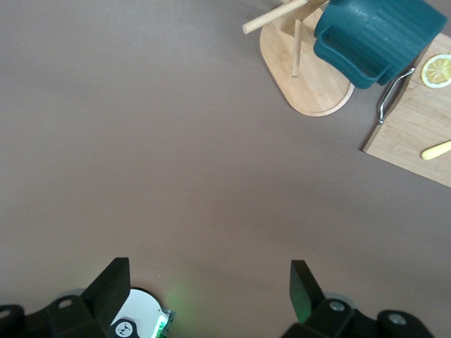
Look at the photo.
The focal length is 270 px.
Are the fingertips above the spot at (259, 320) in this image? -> Yes
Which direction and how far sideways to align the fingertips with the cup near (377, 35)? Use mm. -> Right 153 millimeters
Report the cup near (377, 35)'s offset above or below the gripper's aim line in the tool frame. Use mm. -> Up 184 millimeters
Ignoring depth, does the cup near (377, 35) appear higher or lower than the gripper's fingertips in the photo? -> Higher
